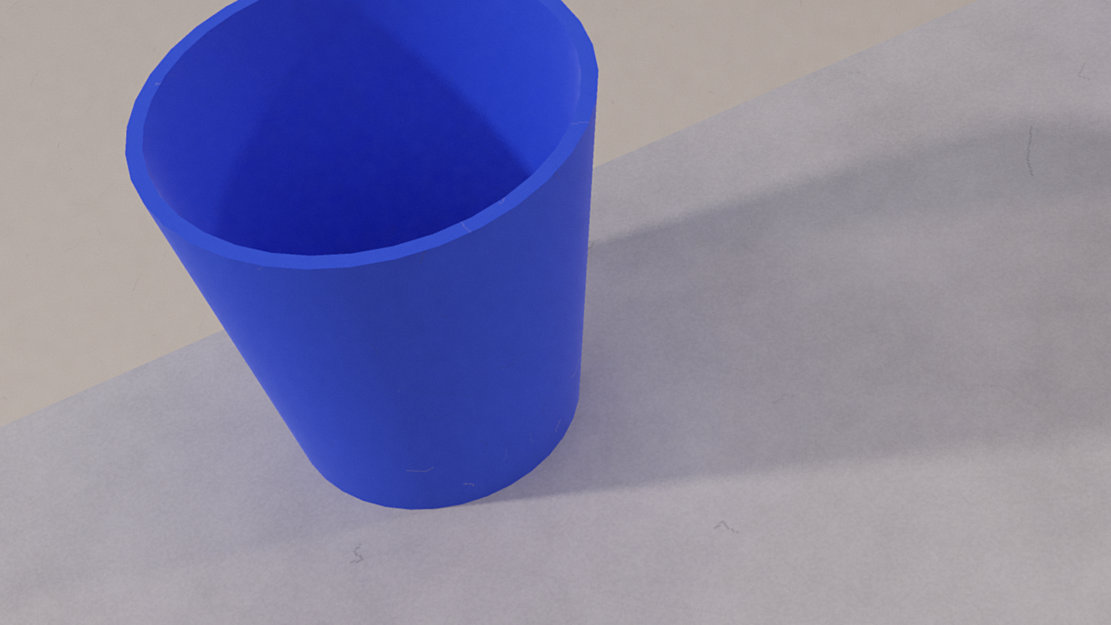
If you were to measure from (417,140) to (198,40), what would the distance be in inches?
2.00

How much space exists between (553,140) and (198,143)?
6.5cm

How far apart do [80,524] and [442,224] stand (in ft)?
0.305

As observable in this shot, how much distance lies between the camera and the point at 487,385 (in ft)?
1.090

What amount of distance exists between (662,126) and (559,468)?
1.056 metres

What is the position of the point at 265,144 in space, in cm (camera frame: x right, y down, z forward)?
(-5.5, -3.2, 36.1)

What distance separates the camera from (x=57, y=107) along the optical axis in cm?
151.1

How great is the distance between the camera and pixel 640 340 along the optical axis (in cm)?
38.3

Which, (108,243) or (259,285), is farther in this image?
(108,243)

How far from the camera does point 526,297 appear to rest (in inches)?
12.64

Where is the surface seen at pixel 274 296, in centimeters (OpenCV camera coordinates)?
(-4.5, -0.3, 30.6)

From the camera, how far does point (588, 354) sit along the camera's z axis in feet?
1.256

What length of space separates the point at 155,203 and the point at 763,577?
0.126 metres

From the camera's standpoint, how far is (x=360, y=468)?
351 mm

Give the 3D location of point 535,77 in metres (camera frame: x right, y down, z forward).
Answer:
(-0.004, -0.043, 0.349)

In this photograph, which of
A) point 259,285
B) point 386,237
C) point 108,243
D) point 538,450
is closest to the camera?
point 259,285

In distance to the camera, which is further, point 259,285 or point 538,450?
point 538,450

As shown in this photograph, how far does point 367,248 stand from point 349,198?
13mm

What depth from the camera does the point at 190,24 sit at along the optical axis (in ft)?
5.138

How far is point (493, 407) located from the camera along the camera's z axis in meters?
0.339

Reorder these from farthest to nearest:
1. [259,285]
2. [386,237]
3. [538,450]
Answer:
[386,237], [538,450], [259,285]

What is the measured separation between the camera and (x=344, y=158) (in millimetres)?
373
